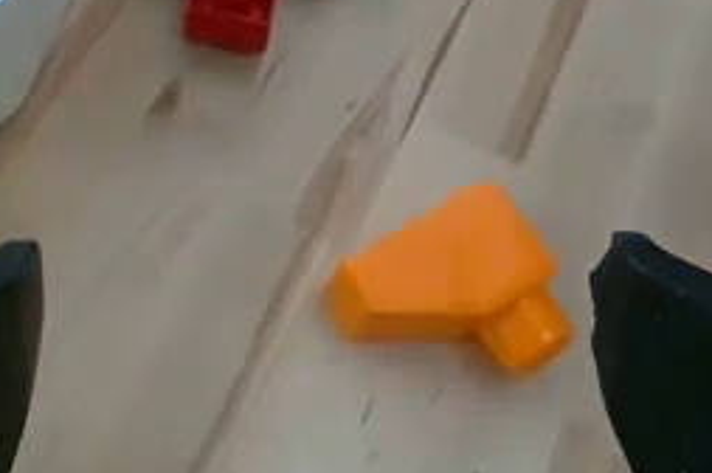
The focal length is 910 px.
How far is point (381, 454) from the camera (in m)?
0.287
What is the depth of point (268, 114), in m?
0.341
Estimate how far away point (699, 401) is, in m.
0.083
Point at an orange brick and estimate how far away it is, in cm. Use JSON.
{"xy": [443, 271], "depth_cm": 28.6}
